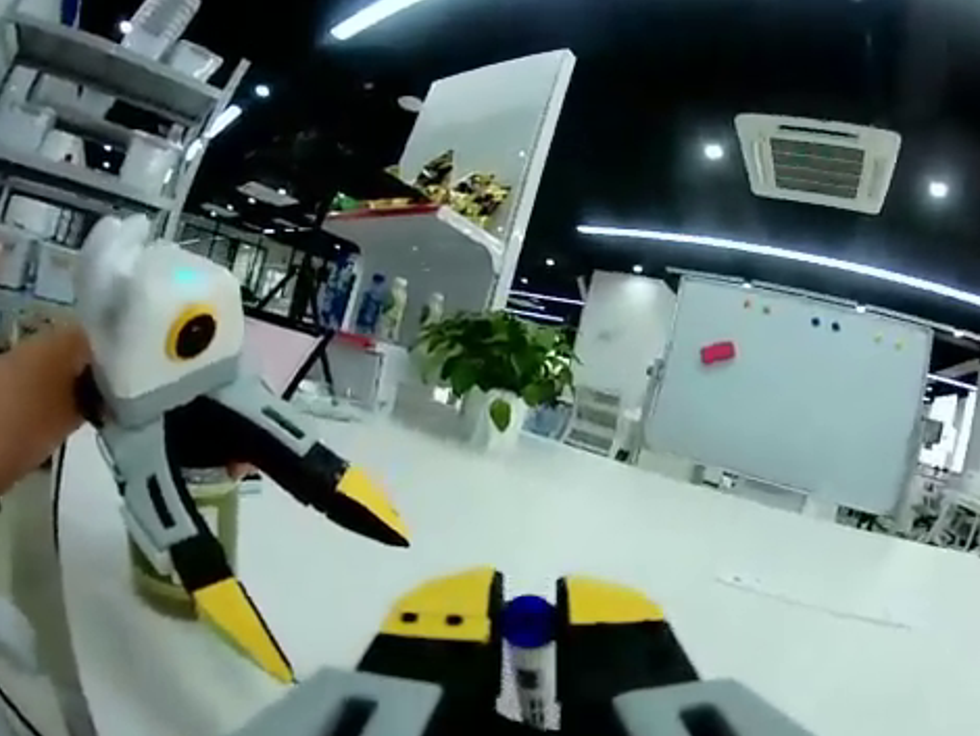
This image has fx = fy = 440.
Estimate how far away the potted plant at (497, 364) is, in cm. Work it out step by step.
Actual span ~ 26.0 cm
Endpoints: (455, 393), (553, 329)
Span in the image = sqrt((553 - 455)**2 + (393 - 329)**2) = 117 px
Distance = focal length * actual span / span in the image = 440 * 26.0 / 117 = 97.8 cm
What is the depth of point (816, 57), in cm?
167.5
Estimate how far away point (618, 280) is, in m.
5.347
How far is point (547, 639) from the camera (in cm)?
9.8
